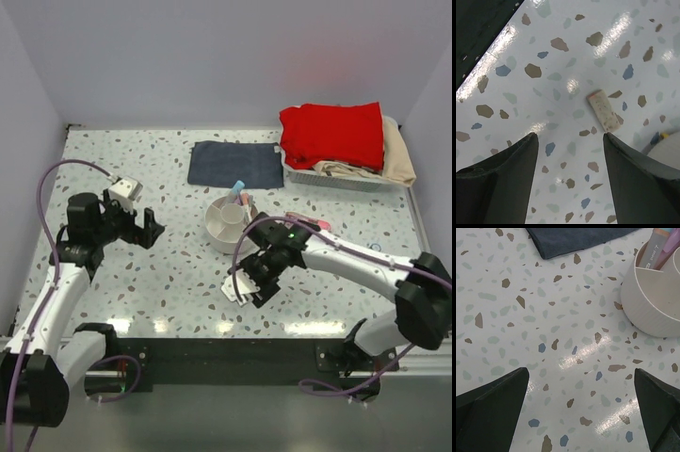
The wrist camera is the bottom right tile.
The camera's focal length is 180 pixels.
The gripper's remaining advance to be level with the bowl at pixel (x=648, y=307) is 0.12 m.
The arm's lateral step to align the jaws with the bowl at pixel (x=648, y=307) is 0.09 m to the right.
